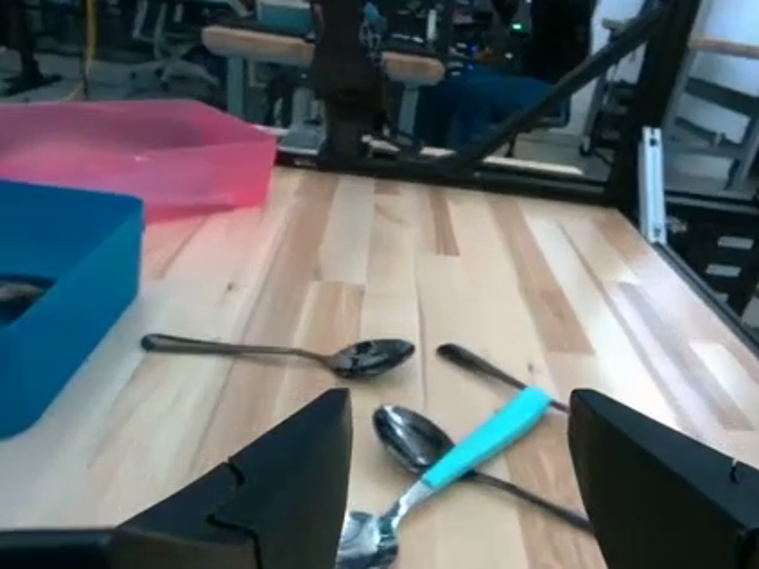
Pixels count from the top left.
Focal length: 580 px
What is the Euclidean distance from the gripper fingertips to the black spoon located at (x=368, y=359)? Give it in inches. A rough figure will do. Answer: around 10 inches
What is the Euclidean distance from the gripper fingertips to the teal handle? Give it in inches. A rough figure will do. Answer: around 9 inches
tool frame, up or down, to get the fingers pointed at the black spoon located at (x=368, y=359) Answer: down
